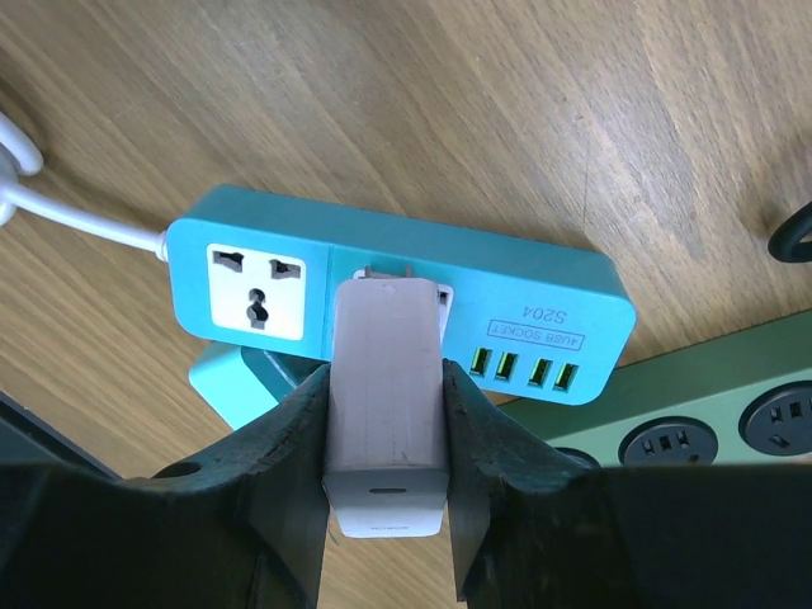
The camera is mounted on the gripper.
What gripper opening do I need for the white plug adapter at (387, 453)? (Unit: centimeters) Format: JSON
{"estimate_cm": 2.6}

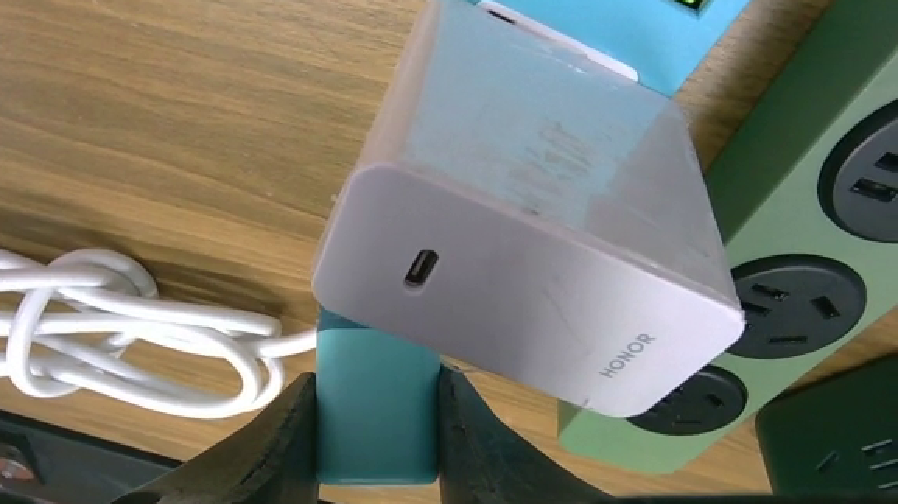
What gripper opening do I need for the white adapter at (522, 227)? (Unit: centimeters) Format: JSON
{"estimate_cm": 5.5}

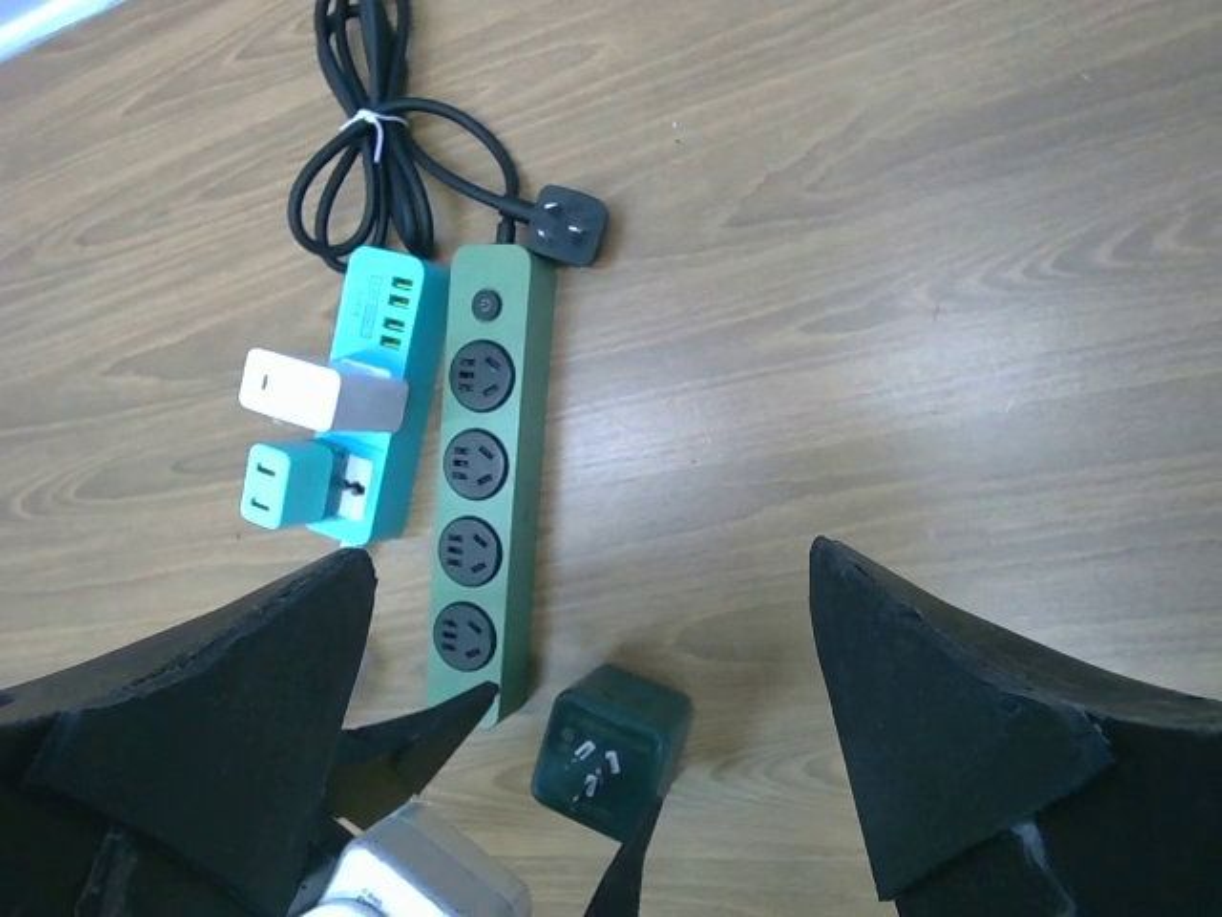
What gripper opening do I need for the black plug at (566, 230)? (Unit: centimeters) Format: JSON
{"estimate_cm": 3.6}

